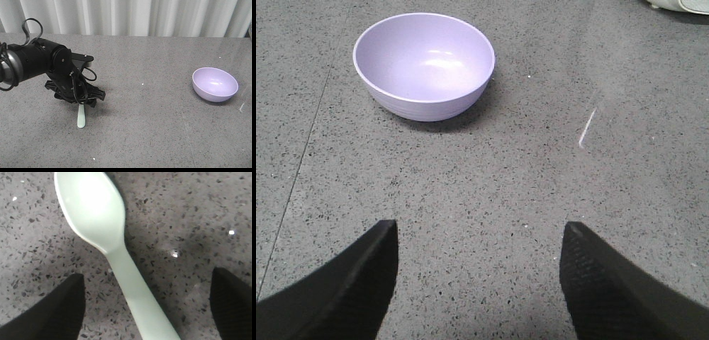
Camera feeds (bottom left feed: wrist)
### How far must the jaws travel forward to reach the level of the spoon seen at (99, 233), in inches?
1.0 inches.

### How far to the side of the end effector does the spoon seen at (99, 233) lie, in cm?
2.7 centimetres to the left.

